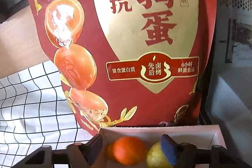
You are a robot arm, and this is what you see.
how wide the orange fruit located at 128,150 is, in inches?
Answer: My estimate is 2.0 inches.
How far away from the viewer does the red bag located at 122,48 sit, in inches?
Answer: Its depth is about 6.4 inches.
